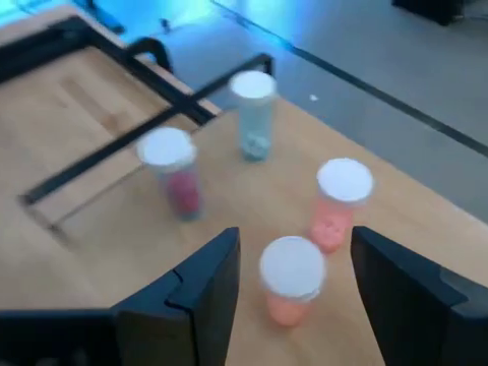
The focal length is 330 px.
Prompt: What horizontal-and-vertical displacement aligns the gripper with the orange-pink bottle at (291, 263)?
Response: left by 0 inches and down by 1 inch

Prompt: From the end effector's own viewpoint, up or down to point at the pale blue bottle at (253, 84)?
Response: up

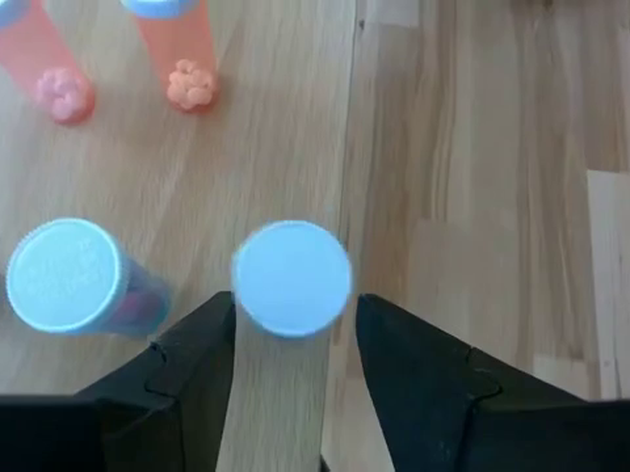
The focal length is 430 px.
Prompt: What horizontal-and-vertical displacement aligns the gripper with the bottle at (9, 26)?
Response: left by 3 inches and up by 3 inches

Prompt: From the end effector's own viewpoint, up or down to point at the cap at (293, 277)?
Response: up

